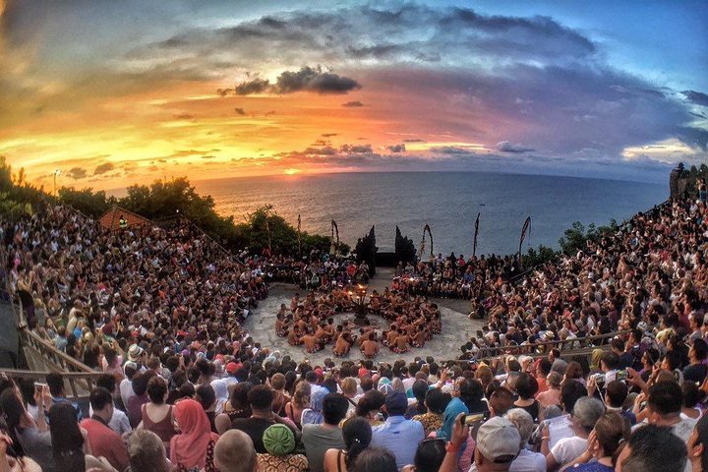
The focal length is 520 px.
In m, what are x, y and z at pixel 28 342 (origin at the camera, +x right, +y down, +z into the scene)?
(-5.73, 1.88, 9.10)

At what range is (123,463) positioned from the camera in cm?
396

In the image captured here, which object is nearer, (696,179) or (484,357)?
(484,357)

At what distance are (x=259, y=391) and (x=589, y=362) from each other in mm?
7271

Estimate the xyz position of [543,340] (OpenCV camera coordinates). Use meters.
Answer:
(4.22, 2.34, 11.55)

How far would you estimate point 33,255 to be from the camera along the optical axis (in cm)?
1491

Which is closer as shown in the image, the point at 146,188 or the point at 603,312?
the point at 603,312

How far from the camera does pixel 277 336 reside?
17438mm

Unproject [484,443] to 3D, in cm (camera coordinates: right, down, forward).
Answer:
(78, 124, 310)

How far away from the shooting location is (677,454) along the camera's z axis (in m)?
2.71

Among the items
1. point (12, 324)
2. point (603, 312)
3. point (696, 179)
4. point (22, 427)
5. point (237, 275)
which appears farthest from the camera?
point (696, 179)

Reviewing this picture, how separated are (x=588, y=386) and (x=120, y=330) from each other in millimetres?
9670

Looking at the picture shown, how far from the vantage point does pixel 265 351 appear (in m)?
11.9

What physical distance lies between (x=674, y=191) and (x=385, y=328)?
63.2 feet

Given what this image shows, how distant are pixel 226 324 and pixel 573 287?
11149mm

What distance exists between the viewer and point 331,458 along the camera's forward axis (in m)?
3.59

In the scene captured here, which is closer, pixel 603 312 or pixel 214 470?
pixel 214 470

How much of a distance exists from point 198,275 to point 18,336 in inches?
466

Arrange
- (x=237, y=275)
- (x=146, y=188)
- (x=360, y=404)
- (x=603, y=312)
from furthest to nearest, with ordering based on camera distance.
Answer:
(x=146, y=188) → (x=237, y=275) → (x=603, y=312) → (x=360, y=404)

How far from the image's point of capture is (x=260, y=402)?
429 cm

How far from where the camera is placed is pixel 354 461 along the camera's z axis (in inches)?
131

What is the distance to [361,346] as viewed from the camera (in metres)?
15.8

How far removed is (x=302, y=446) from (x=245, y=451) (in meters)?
1.24
